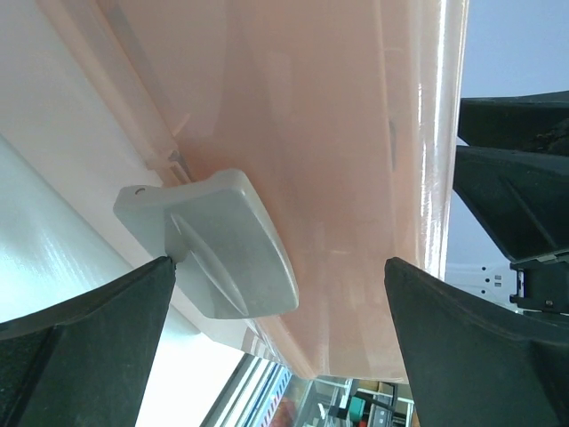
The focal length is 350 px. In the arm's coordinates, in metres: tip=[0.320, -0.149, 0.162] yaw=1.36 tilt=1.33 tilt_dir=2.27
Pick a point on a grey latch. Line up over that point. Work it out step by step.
Grey latch: at (222, 245)
Going straight down, the gripper lands at: (51, 249)
Offset right in the image ≈ -0.025 m (as if seen from straight overhead; perspective puts the point's pixel right of the landing spot)
Offset up in the image ≈ 0.009 m
Image right, in the arm's axes = (cos(yaw), sin(yaw)) = (cos(1.36), sin(1.36)) = (0.209, 0.978)
Image up, in the arm's axes = (-sin(yaw), cos(yaw)) = (-0.978, 0.209)
Move = offset right * image right + offset up * image up = -0.025 * (0.209, 0.978) + 0.009 * (-0.978, 0.209) = (-0.014, -0.023) m
New position = tip + move = (0.320, -0.149) + (-0.014, -0.023) = (0.306, -0.172) m
Distance to move = sqrt((-0.014)^2 + (-0.023)^2) = 0.027 m
Already lined up (within 0.02 m)? 0.027 >= 0.02, so no
